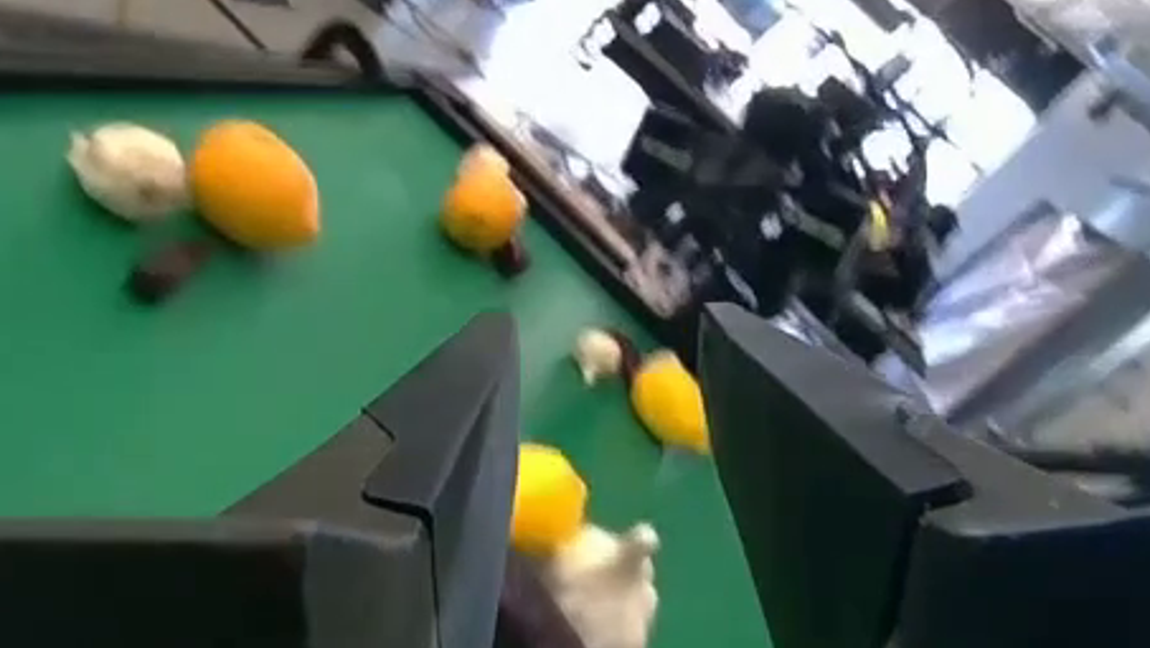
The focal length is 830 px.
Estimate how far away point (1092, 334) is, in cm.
438.5
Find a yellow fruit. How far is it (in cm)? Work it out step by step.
Position in the image: (252, 179)
Edges: (255, 123), (255, 247)
Size in the image = 247 - 123 = 124 px
Real size ~ 6.5 cm
Distance = focal length * real size / size in the image = 830 * 6.5 / 124 = 43.5 cm
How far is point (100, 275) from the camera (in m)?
0.361
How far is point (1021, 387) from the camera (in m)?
4.562
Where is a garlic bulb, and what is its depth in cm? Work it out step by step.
Position in the image: (128, 163)
Edges: (126, 123), (126, 217)
Size in the image = 217 - 123 = 94 px
Real size ~ 4.4 cm
Distance = focal length * real size / size in the image = 830 * 4.4 / 94 = 38.9 cm
